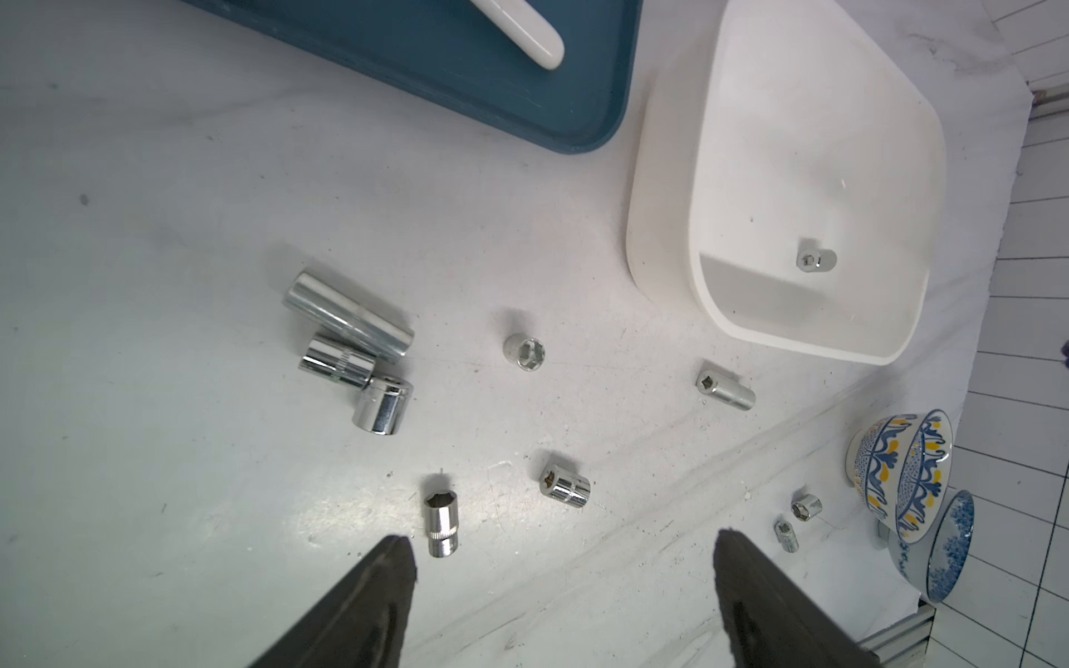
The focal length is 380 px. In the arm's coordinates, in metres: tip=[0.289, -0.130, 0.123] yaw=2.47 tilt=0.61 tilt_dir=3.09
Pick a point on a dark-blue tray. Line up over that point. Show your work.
Dark-blue tray: at (428, 47)
Going straight down, the gripper lands at: (441, 415)
Gap right in the picture ≈ -0.001 m
Gap up in the picture ≈ 0.155 m
Picture right, in the arm's axes = (cos(yaw), sin(yaw)) = (cos(2.47), sin(2.47)) = (-0.783, 0.622)
Picture up, in the arm's axes = (-sin(yaw), cos(yaw)) = (-0.622, -0.783)
Move = gap right × picture right + gap up × picture up = -0.001 × (-0.783, 0.622) + 0.155 × (-0.622, -0.783) = (-0.096, -0.122) m
New position = tip + move = (0.289, -0.130) + (-0.096, -0.122) = (0.193, -0.252) m
Length of the move = √((-0.096)² + (-0.122)²) = 0.155 m
Lined up already (within 0.02 m)? 0.155 ≥ 0.02, so no
